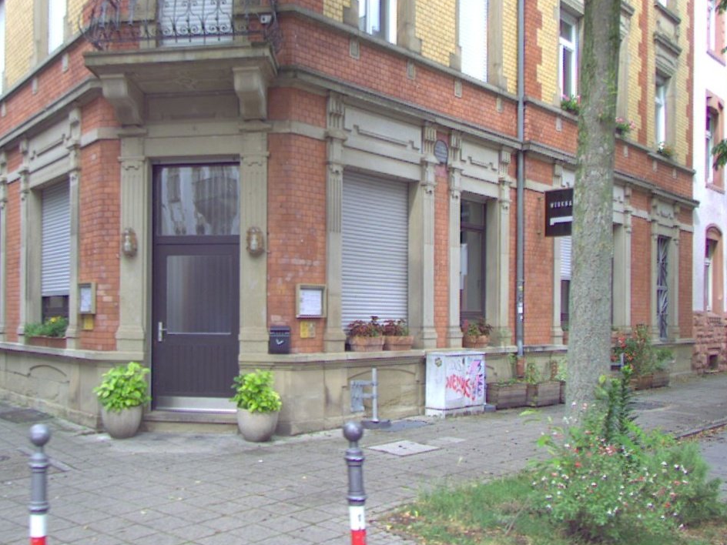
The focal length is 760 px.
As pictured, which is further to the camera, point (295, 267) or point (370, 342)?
point (370, 342)

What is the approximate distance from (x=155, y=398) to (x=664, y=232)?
46.6ft

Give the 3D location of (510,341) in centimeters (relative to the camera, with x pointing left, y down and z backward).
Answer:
(-240, 113, -1343)

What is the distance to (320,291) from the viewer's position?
973 cm

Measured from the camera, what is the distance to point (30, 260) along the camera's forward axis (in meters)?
11.4

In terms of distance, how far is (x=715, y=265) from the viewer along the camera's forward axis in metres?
23.4

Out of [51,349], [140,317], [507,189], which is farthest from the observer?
[507,189]

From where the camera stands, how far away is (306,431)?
9434mm

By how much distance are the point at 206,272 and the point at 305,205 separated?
6104mm

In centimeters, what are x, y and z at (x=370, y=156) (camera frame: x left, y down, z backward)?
(-7, -152, -1070)

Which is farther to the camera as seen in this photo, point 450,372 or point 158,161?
point 450,372

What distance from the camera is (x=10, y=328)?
39.5ft

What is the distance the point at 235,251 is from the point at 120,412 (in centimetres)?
245

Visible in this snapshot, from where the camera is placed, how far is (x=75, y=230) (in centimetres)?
988

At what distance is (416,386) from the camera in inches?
449

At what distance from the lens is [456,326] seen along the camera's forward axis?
40.1 ft

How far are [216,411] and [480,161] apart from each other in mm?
6088

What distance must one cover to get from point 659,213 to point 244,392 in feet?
43.5

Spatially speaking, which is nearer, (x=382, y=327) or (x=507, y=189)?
(x=382, y=327)

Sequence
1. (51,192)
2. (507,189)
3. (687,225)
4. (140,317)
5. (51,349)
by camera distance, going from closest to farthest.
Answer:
1. (140,317)
2. (51,349)
3. (51,192)
4. (507,189)
5. (687,225)

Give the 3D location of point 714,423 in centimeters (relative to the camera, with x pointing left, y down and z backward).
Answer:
(-492, 210, -1195)

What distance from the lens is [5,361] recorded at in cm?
1218

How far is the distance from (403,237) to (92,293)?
15.3ft
